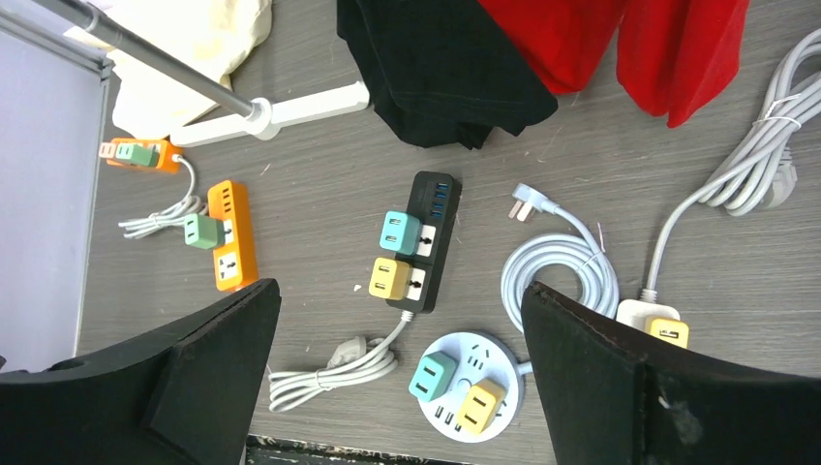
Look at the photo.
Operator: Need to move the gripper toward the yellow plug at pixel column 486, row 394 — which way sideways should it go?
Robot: right
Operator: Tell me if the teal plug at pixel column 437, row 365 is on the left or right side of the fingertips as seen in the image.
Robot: right
